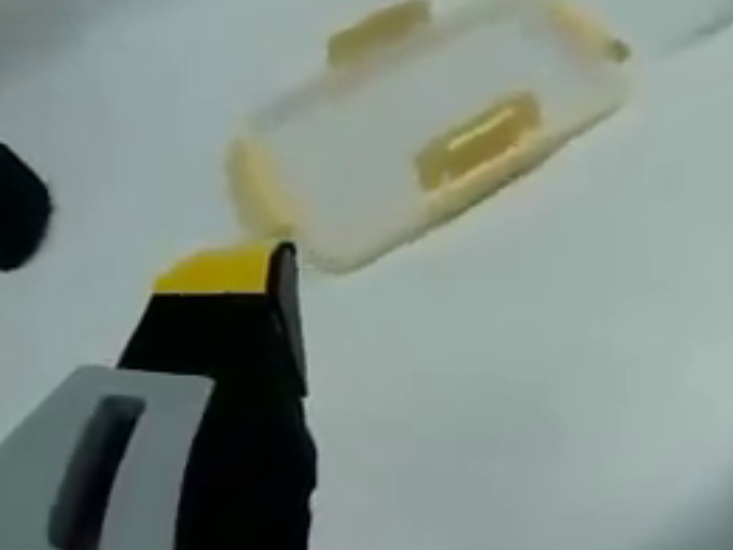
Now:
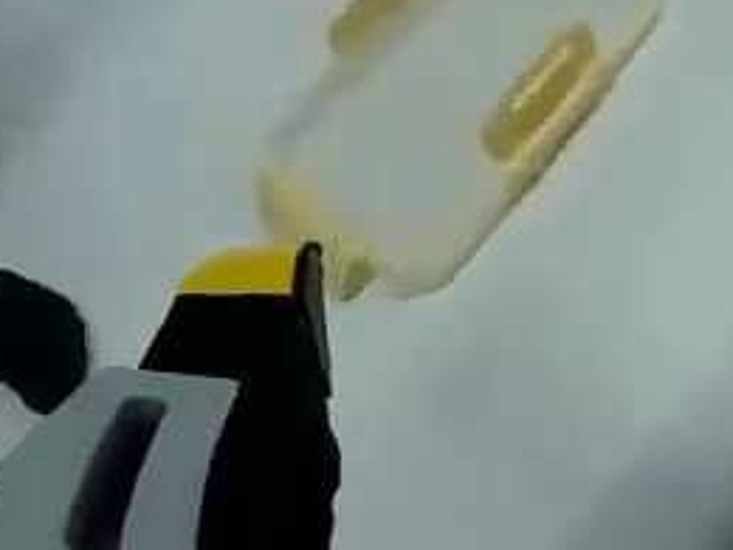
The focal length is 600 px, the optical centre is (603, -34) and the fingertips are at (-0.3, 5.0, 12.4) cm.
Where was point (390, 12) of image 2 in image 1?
[388, 41]
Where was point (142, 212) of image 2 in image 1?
[132, 143]
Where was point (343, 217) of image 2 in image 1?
[293, 200]
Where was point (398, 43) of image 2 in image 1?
[388, 70]
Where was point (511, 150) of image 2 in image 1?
[438, 183]
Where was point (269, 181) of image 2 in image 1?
[241, 153]
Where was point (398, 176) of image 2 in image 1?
[346, 178]
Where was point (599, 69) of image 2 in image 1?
[540, 138]
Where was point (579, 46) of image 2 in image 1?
[522, 112]
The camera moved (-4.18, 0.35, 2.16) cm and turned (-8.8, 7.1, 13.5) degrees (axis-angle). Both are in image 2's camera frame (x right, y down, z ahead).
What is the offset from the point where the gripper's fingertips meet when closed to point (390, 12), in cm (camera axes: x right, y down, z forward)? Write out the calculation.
Match in image 1: (388, 41)
Lens distortion: small
With the camera's turn undone = (388, 41) rotated by (8.8, -7.1, -13.5) degrees = (318, 9)
Parallax in x = 318 − 390 = -72 px
Pixels from centre = 318 − 603 = -285 px
Depth = (focal length × move right − pixels from centre × move ahead) / parallax = (600 × (-4.18) − (-285) × 2.16) / (-72) = (-2508 − (-615.6)) / (-72) = -1892.4 / (-72) = 26.3 cm
Right of the camera ≈ -9.7 cm
Down from the camera ≈ 2.1 cm
Offset = (right, down, depth) − fingertips = (-9.7, 2.1, 26.3) − (-0.3, 5.0, 12.4) = (-9.4, -2.9, 13.9) cm
Between the fingers? no
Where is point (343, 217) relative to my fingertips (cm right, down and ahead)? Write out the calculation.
Match in image 1: (293, 200)
Lens distortion: too large to triangulate
Depth by eye ≈ 19.9 cm
Right of the camera ≈ -9.9 cm
Down from the camera ≈ 9.6 cm
Offset = (right, down, depth) − fingertips = (-9.9, 9.6, 19.9) − (-0.3, 5.0, 12.4) = (-9.6, 4.6, 7.5) cm
Between the fingers? no
